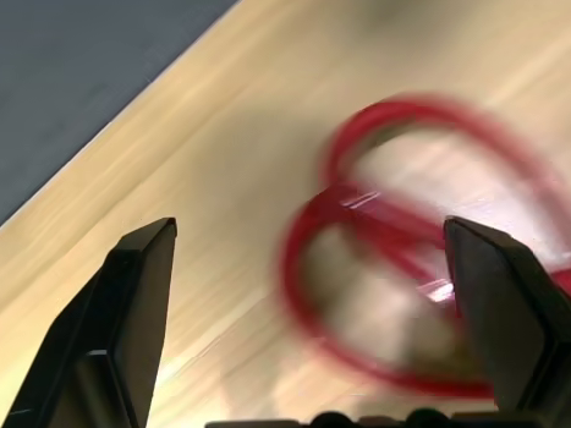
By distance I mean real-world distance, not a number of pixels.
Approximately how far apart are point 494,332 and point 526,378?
0.015m

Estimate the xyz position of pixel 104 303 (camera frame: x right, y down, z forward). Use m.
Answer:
(-0.034, 0.017, 0.090)

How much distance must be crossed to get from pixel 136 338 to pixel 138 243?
0.024 metres

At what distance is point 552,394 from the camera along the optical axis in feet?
0.275

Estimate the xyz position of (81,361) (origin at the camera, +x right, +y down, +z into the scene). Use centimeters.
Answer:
(-3.3, 2.4, 7.8)

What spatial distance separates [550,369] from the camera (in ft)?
0.268

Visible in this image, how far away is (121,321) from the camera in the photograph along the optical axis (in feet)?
0.283

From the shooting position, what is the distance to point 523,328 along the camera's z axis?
0.291 feet

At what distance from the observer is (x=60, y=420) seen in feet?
0.231

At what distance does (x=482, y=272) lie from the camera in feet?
0.363

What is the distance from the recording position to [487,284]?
0.108 metres

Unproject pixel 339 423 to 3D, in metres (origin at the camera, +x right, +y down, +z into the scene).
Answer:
(0.007, 0.028, 0.063)

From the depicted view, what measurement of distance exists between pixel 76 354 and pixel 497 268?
85 millimetres

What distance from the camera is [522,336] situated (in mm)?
89

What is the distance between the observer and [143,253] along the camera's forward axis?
0.105m
